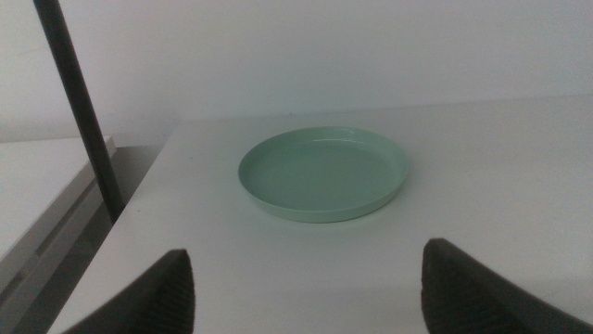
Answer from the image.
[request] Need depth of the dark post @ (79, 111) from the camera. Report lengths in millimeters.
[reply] Looking through the camera, the dark post @ (79, 111) is about 400 millimeters away.
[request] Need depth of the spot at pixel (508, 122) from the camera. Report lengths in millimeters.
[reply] Looking through the camera, the spot at pixel (508, 122) is about 570 millimeters away.
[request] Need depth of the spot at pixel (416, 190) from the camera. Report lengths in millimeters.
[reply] Looking through the camera, the spot at pixel (416, 190) is about 443 millimeters away.
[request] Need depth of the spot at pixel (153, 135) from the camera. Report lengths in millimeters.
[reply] Looking through the camera, the spot at pixel (153, 135) is about 674 millimeters away.
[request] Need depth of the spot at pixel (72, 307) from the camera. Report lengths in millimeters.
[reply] Looking through the camera, the spot at pixel (72, 307) is about 338 millimeters away.
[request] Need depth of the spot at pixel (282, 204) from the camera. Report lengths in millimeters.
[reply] Looking through the camera, the spot at pixel (282, 204) is about 436 millimeters away.
